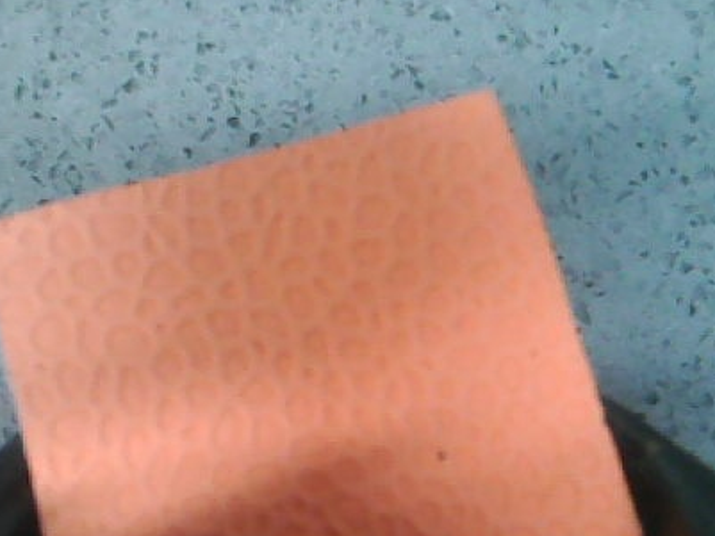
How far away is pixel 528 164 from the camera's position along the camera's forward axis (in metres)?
0.164

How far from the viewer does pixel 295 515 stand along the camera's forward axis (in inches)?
3.41

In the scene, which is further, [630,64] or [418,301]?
[630,64]

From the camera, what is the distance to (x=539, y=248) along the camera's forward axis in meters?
0.096

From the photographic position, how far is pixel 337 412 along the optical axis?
9.0 centimetres

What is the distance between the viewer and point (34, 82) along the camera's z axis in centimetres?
16.2

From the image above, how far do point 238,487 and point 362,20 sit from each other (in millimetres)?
110

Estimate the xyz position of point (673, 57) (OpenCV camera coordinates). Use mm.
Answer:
(61, -41, 172)

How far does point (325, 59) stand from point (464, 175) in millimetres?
78

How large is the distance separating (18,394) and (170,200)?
0.025 metres

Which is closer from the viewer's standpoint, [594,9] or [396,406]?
[396,406]

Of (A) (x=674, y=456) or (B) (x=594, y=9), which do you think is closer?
(A) (x=674, y=456)

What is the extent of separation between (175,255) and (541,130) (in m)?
0.094

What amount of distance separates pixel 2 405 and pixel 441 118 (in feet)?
0.305

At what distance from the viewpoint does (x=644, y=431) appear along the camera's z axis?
99 millimetres

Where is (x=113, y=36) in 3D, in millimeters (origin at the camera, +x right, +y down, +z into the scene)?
(-47, -44, 166)

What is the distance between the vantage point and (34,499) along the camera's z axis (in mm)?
87

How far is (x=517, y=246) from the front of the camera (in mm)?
96

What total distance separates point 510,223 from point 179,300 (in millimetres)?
37

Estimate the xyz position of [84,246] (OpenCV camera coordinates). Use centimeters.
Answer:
(-2.9, -0.2, 9.2)

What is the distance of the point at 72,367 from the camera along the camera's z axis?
8.8 centimetres
